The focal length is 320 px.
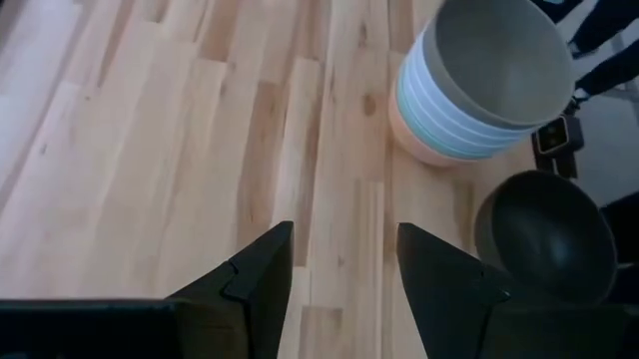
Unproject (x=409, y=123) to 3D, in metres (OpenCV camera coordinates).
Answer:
(0.094, -0.063, 0.344)

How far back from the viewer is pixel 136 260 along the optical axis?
32.8cm

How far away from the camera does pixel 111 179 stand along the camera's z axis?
0.349m

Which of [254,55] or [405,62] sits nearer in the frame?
[405,62]

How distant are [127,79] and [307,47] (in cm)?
23.5

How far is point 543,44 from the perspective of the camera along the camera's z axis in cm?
31.3

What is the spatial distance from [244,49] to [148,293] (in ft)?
1.055

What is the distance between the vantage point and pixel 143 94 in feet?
1.274

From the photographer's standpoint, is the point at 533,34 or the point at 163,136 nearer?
the point at 533,34

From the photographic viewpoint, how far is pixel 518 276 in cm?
37.9

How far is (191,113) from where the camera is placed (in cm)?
39.2

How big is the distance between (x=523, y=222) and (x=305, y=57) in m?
0.362

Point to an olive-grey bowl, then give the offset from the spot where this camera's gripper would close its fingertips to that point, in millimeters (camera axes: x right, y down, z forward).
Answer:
(500, 50), offset (180, -160, 231)

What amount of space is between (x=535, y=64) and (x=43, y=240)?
0.524m

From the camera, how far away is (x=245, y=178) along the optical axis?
378mm

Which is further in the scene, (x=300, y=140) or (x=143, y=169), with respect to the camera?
(x=300, y=140)

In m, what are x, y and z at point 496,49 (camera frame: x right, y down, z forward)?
(0.186, -0.142, 0.341)

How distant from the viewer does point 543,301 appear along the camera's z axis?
2.36 inches
